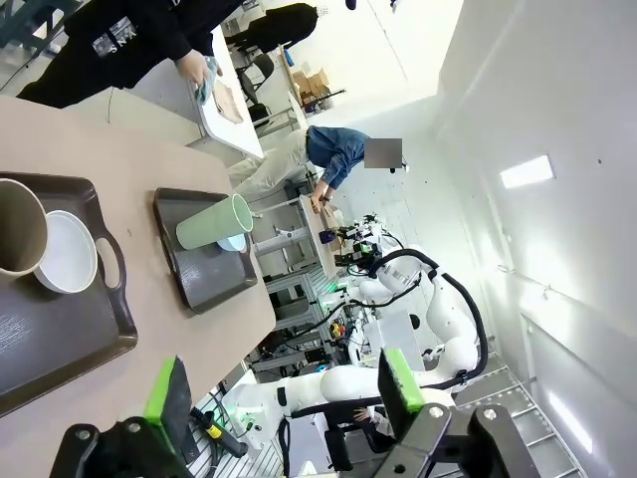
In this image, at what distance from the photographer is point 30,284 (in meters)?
0.38

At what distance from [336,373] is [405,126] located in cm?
496.1

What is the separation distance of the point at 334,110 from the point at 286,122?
82.1 cm

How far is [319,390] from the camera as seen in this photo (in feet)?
3.15

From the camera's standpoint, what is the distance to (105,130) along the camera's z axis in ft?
2.03

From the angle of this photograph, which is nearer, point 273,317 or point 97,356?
point 97,356

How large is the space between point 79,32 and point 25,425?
0.96 meters

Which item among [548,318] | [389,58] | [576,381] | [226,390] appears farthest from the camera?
[389,58]

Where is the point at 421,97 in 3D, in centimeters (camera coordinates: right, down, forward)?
(150.3, -204.0, 449.1)

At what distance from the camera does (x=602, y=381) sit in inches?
93.00

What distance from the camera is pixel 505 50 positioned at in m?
2.61

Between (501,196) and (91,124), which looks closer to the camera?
(91,124)

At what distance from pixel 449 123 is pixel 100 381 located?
202.91 inches

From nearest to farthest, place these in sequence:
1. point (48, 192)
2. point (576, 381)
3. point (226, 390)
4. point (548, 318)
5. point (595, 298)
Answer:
1. point (48, 192)
2. point (226, 390)
3. point (595, 298)
4. point (576, 381)
5. point (548, 318)

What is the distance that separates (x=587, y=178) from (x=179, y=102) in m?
3.46

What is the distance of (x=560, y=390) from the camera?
3.24m

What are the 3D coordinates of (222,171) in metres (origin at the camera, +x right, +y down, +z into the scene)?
(-0.290, -0.246, 1.143)

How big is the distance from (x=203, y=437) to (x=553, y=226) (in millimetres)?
3348

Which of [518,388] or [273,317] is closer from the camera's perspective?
[273,317]

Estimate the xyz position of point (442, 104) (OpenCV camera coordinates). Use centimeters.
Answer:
(184.1, -200.3, 458.3)

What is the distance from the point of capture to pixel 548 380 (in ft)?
11.66

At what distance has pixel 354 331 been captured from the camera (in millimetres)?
2863

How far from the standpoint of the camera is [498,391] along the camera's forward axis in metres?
4.58
